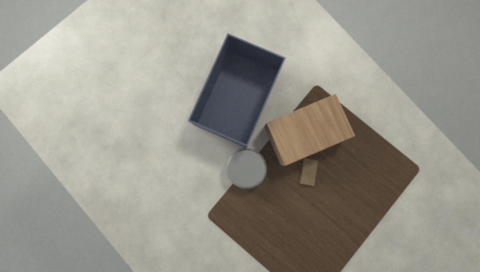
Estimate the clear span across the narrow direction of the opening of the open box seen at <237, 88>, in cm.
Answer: 12 cm
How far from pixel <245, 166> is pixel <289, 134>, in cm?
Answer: 11 cm
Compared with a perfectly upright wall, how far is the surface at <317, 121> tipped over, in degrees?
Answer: 90 deg
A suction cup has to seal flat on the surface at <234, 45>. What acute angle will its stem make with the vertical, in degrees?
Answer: 90 deg
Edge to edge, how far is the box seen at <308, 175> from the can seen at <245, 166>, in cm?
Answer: 8 cm
